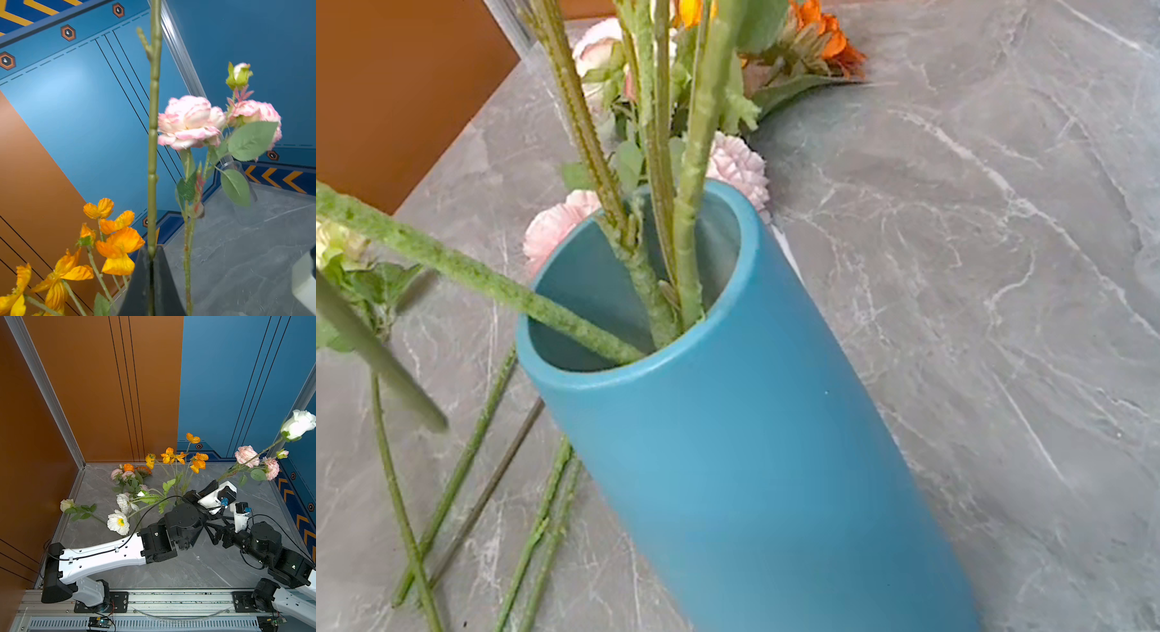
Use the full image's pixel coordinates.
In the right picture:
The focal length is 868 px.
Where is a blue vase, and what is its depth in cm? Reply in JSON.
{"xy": [751, 473], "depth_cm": 22.4}
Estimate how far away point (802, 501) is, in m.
0.237
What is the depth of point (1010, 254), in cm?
46.7
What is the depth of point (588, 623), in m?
0.430
